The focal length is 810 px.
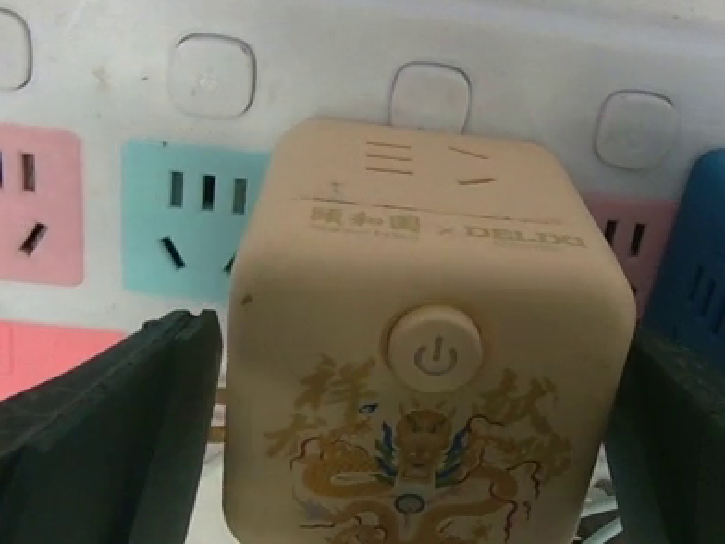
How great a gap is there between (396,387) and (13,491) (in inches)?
1.98

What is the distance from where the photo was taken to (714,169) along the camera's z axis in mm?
151

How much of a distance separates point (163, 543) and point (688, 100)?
0.124 metres

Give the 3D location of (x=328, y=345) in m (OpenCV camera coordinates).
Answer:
(-0.004, 0.010, 0.109)

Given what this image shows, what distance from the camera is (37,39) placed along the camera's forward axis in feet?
0.495

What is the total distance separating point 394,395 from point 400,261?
2.0 cm

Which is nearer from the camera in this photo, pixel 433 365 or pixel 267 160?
pixel 433 365

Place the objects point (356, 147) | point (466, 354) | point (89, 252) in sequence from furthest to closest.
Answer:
point (89, 252), point (356, 147), point (466, 354)

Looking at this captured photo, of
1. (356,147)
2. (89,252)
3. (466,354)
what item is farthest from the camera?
(89,252)

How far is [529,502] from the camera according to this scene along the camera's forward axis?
0.122m

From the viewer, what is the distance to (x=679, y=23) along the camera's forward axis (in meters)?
0.176

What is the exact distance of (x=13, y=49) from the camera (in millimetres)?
152

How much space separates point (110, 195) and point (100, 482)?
0.257ft

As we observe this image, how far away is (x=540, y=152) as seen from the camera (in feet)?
0.493

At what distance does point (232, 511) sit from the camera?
0.405 feet

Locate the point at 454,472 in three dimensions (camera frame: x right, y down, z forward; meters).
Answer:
(0.014, 0.029, 0.119)

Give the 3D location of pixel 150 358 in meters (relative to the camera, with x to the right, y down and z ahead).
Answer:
(-0.030, 0.012, 0.118)

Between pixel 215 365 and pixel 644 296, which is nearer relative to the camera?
pixel 215 365

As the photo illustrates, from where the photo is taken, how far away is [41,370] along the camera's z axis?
0.198m

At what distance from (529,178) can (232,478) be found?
0.223 ft

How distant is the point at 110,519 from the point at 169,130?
0.263 feet

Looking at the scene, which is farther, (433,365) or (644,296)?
(644,296)

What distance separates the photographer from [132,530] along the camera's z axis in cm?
11.1
